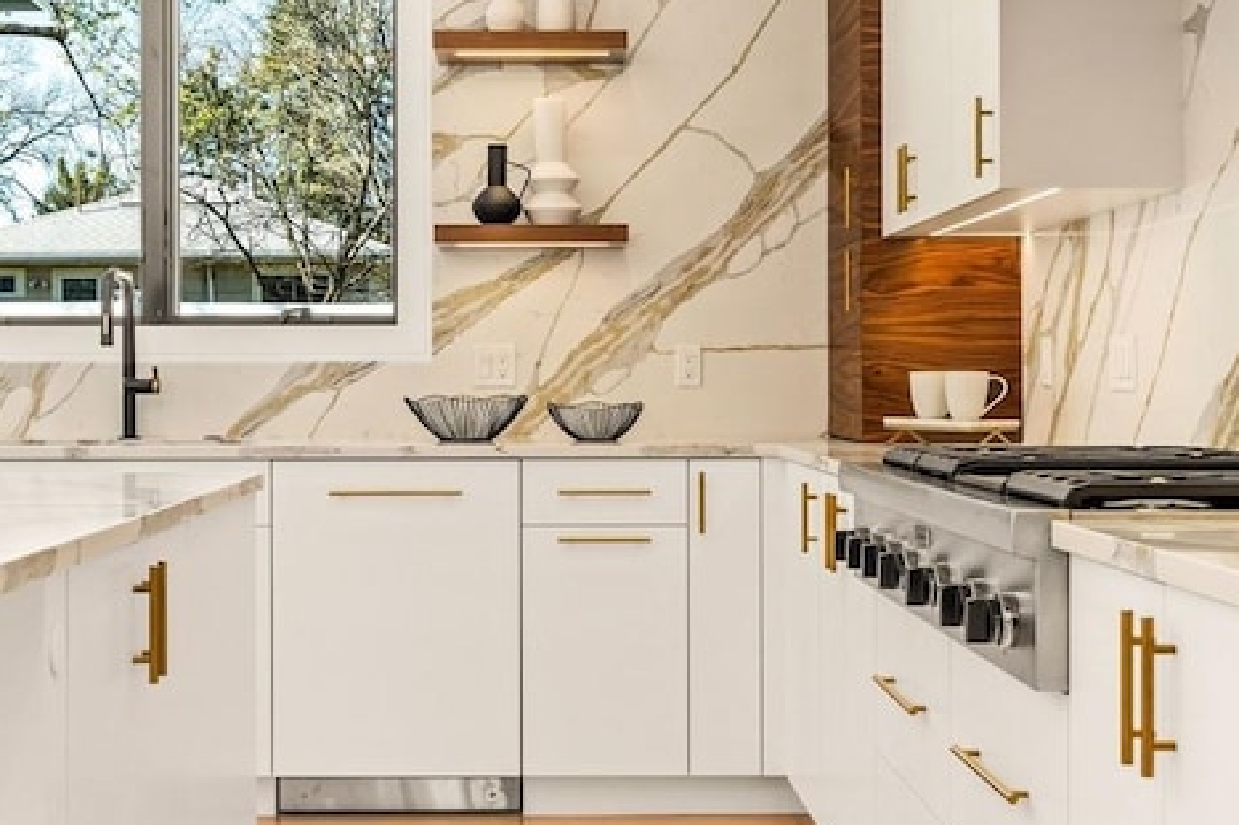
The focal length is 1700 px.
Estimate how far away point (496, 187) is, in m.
4.406
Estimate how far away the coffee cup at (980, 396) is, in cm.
368.6
